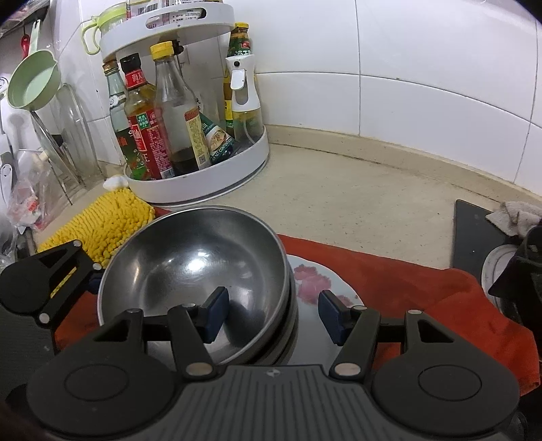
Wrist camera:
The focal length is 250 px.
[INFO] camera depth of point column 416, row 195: 35.8 centimeters
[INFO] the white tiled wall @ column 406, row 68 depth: 31.4 centimeters
